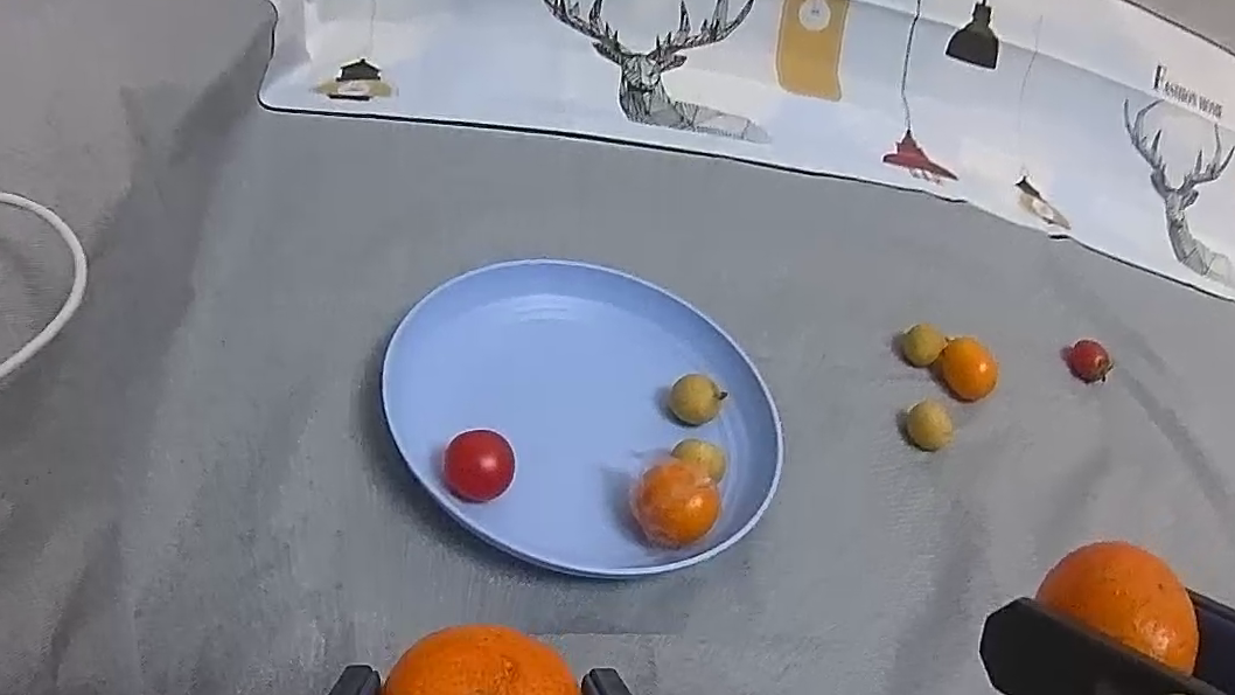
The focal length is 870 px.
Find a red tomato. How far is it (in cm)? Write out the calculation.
Location: (478, 464)
Endpoints: (441, 467), (515, 467)
Apparent span = 515 - 441 = 74 px
Real span ≈ 3.2 cm
Distance from the camera = focal length * real span / apparent span = 870 * 3.2 / 74 = 37.6 cm
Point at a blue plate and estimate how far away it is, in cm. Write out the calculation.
Location: (499, 328)
Endpoints: (401, 322), (760, 519)
Apparent span = sqrt((760 - 401)^2 + (519 - 322)^2) = 409 px
Real span ≈ 19.9 cm
Distance from the camera = focal length * real span / apparent span = 870 * 19.9 / 409 = 42.3 cm
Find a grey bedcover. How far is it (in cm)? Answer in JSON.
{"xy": [139, 305], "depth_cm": 37.6}
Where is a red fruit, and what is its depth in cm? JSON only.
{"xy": [1089, 359], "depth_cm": 51.9}
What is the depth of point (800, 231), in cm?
56.9
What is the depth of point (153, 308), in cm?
39.5
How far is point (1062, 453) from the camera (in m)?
0.470
